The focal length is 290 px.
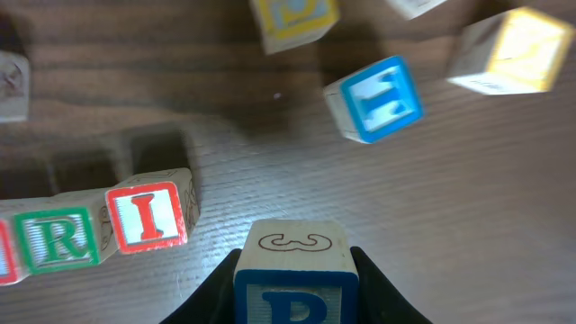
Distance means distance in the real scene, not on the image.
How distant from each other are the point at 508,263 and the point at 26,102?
28.9 cm

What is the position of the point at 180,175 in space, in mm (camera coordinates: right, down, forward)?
(-52, 6, 140)

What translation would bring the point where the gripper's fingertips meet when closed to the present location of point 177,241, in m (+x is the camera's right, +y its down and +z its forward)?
(-0.049, 0.002, 0.035)

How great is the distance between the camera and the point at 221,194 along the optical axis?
6.24 inches

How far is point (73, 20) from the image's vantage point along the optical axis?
0.445ft

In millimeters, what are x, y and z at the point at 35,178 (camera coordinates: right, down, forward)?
(-128, 8, 146)

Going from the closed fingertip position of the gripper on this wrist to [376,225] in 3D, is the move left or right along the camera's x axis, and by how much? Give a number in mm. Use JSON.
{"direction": "right", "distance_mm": 52}

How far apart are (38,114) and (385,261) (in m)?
0.203

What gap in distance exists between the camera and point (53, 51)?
0.137m

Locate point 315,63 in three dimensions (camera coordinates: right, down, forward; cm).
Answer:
(1.3, -5.1, 15.2)

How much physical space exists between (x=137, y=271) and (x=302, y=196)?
3.96 inches

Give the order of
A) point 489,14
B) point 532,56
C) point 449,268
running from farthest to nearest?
point 449,268
point 489,14
point 532,56

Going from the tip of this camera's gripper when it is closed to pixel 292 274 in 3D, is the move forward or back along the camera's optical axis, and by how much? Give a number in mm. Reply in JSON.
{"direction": "back", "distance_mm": 25}

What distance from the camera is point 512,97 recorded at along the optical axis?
168 millimetres

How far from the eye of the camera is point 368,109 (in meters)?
0.128

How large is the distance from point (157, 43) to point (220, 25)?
0.104 feet

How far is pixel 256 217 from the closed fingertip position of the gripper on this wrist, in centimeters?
7.0

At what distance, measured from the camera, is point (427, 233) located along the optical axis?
177 mm

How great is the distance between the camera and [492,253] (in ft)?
0.608

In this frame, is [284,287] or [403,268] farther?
[403,268]

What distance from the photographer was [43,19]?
134 millimetres

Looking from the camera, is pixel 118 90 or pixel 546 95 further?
pixel 546 95

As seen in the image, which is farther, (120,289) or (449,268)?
(449,268)

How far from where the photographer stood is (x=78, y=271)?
0.157 m

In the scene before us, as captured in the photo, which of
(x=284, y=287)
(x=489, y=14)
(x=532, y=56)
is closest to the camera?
(x=284, y=287)

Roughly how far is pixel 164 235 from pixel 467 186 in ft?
0.557

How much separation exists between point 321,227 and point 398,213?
0.309 feet
